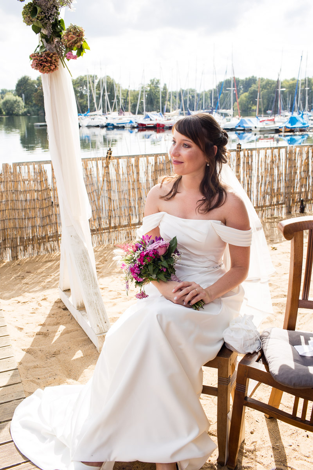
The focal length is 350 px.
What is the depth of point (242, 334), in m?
1.645
